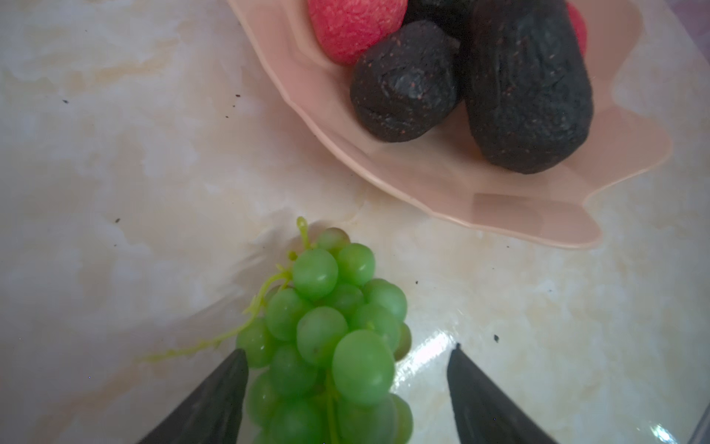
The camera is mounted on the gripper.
If this photo were rotated 180 degrees, would the avocado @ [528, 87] end up to the right or left of the red fruit @ [351, 23]?
Left.

In image pixel coordinates, with x growing rightward, does the avocado have a smaller x value than the red fruit @ [351, 23]?
No.

